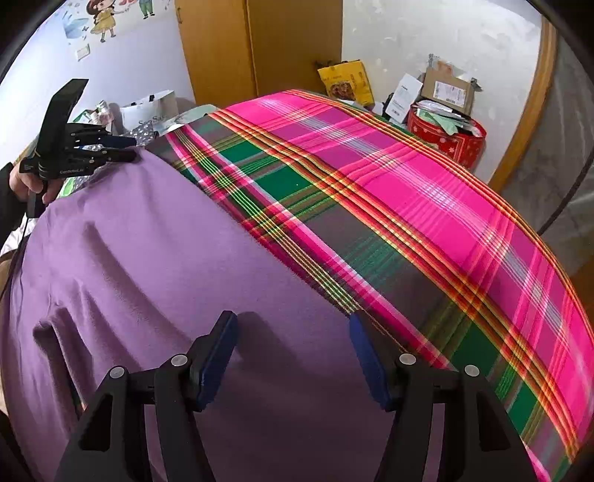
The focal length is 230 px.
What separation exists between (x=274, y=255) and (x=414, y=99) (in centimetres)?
90.0

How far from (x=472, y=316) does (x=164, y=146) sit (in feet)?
1.208

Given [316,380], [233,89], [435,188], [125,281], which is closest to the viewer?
[316,380]

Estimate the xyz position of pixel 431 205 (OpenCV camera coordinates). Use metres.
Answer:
(0.113, -0.042, 0.166)

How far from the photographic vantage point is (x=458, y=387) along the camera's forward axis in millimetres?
54

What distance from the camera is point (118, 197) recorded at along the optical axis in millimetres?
189

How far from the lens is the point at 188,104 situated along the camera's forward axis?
119.1 cm

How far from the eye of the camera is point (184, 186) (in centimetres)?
18.3

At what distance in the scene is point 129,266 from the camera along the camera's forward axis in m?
0.141

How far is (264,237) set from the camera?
6.08 inches

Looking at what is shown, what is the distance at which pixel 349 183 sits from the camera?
0.595ft

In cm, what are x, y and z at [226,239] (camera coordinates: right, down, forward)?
(-4.7, -1.1, 14.9)

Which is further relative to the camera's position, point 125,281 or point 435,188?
point 435,188

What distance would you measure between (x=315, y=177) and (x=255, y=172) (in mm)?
53

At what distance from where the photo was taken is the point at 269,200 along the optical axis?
0.173m

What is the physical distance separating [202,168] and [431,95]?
34.34 inches

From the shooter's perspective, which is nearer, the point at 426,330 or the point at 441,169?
the point at 426,330

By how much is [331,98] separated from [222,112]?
171mm

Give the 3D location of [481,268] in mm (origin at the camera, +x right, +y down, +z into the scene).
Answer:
(142, 10, 134)

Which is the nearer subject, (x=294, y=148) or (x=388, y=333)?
(x=388, y=333)

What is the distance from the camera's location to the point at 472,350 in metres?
0.104

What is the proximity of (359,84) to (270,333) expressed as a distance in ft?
3.829

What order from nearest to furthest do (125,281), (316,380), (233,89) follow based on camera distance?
1. (316,380)
2. (125,281)
3. (233,89)
